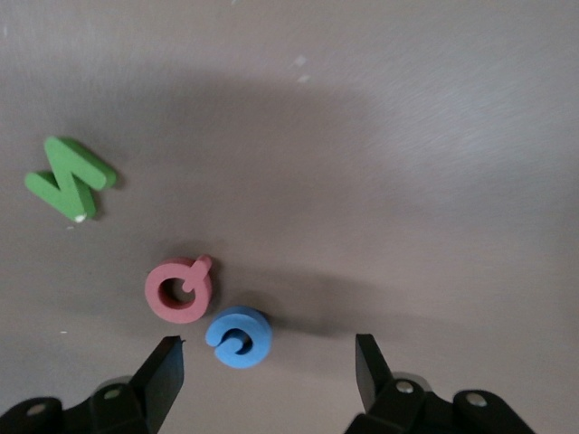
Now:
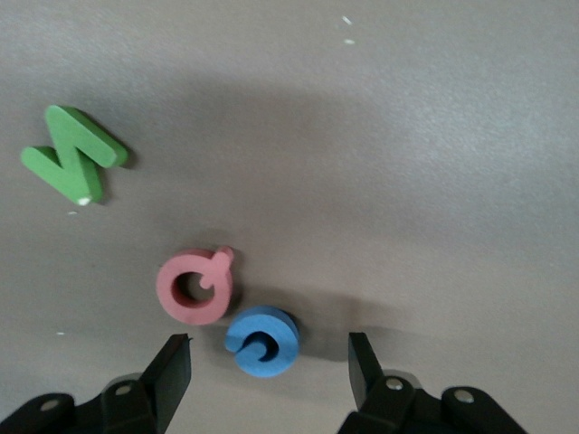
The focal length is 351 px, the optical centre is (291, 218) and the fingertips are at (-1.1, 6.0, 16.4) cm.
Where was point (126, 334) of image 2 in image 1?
[120, 331]
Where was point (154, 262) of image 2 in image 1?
[143, 269]
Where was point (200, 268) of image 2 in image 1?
[182, 274]
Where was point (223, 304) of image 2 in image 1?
[203, 305]
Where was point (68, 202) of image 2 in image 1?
[66, 219]
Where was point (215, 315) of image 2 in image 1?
[197, 314]
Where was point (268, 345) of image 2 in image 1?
[244, 340]
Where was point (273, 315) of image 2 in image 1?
[247, 314]
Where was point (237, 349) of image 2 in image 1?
[216, 344]
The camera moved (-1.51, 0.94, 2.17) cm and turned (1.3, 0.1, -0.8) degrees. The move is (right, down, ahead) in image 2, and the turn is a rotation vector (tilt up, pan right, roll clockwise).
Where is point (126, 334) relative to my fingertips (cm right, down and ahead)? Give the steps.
In image 1: (120, 331)
Lens distortion: small, but there's too little parallax to triangulate reliably
Estimated depth: about 16.6 cm
Right of the camera = (x - centre x) * depth / focal length = (126 - 291) * 16.6 / 351 = -7.8 cm
Down from the camera = (y - centre y) * depth / focal length = (334 - 218) * 16.6 / 351 = 5.5 cm
From the fingertips = (right, down, depth) - fingertips = (-7.8, 5.5, 16.6) - (-1.1, 6.0, 16.4) = (-6.7, -0.5, 0.2) cm
Would the fingertips close on that exact spot? no
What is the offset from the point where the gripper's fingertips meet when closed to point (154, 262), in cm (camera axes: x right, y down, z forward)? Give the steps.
In image 1: (143, 269)
Lens distortion: small
With the camera's turn undone = (143, 269) rotated by (-1.3, -0.1, 0.8) degrees = (141, 275)
Parallax in x = 141 - 154 = -13 px
Pixels from centre = 141 - 291 = -150 px
Depth = (focal length * move right - pixels from centre * move ahead) / parallax = (351 * (-1.51) - (-150) * 2.17) / (-13) = (-530.01 - (-325.5)) / (-13) = -204.51 / (-13) = 15.7 cm
Right of the camera = (x - centre x) * depth / focal length = (154 - 291) * 15.7 / 351 = -6.1 cm
Down from the camera = (y - centre y) * depth / focal length = (262 - 218) * 15.7 / 351 = 2.0 cm
From the fingertips = (right, down, depth) - fingertips = (-6.1, 2.0, 15.7) - (-1.1, 6.0, 16.4) = (-5.0, -4.0, -0.7) cm
Would the fingertips close on that exact spot? no
